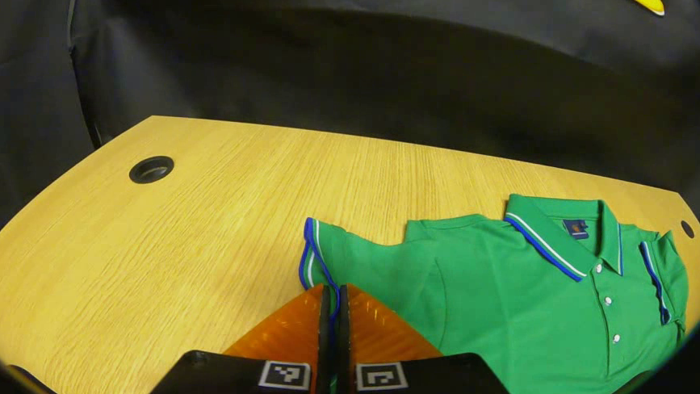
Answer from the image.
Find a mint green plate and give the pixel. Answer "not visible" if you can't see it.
not visible
Along the viewing direction, how far away is the green polo shirt at (524,302)? No need to be exact. Answer "not visible" if you can't see it.
The green polo shirt at (524,302) sits about 15 cm away.
Is the distance from the camera to the surface at (222,316) smaller than the distance from the camera to the surface at (395,55)?
yes
Point to the wooden table. Answer "not visible" if you can't see it.
(152,270)
